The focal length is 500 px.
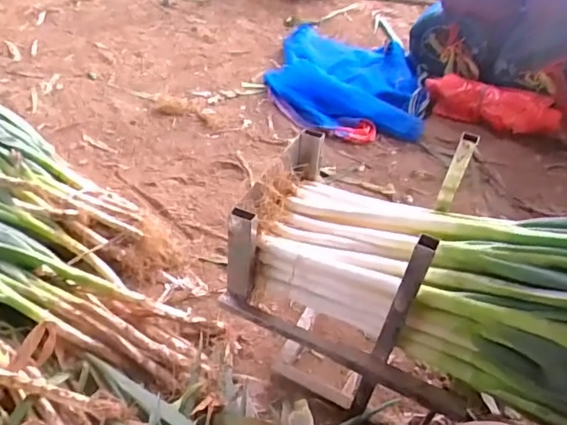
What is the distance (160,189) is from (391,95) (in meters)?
0.763

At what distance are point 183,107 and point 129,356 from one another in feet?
2.765

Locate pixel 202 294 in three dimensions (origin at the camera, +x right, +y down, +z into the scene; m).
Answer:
(-0.160, 0.162, 0.979)

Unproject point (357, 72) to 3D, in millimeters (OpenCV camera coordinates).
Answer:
(236, -448, 1619)

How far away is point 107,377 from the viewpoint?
30.34 inches

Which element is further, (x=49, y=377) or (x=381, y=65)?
(x=381, y=65)

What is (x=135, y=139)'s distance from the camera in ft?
4.347

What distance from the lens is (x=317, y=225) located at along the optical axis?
2.605ft

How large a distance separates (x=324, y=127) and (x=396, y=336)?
0.826 m

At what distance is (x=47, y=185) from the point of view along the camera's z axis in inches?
40.30

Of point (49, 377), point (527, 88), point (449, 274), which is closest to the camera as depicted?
point (449, 274)

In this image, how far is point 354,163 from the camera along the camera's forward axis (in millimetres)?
1320

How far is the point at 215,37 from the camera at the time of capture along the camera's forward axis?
5.860ft

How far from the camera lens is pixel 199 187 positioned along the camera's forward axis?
1.220 m

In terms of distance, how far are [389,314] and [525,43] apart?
115.0 centimetres

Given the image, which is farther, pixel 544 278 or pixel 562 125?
pixel 562 125

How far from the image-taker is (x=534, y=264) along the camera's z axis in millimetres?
649

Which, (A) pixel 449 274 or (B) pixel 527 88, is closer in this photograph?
(A) pixel 449 274

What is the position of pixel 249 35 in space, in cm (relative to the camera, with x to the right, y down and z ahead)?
(-12.6, -64.4, 181.7)

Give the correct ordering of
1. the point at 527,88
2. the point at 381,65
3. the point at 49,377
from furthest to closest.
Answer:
the point at 381,65 > the point at 527,88 > the point at 49,377

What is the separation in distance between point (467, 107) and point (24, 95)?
4.165 ft

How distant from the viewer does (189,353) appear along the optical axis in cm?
85.4

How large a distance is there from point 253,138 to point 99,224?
0.546m
